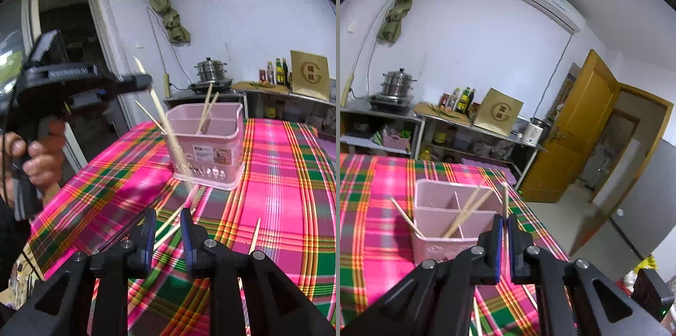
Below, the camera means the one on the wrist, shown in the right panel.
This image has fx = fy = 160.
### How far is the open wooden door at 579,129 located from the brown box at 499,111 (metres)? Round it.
Approximately 0.99 metres.

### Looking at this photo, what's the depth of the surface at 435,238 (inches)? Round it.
Approximately 7 inches.

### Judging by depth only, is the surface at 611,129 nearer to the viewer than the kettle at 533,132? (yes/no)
No.

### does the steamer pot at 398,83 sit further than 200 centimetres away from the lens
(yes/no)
No.

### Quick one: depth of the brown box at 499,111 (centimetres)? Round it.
Approximately 114 centimetres.

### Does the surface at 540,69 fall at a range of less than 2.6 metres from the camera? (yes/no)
Yes.

